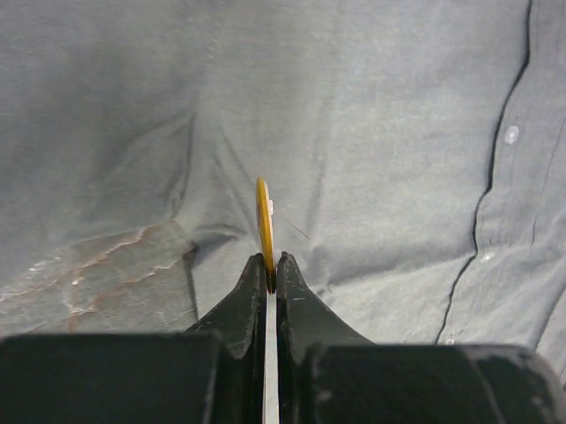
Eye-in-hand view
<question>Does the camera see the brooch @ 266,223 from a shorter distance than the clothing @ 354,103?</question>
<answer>Yes.</answer>
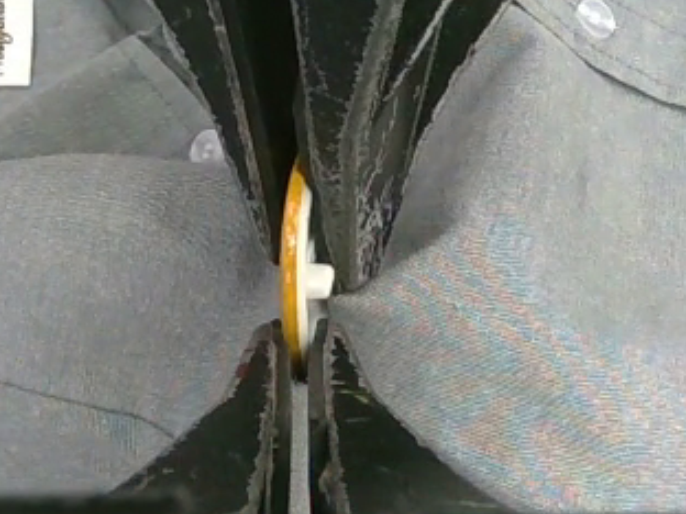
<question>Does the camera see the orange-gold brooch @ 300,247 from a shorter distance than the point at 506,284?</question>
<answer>Yes.</answer>
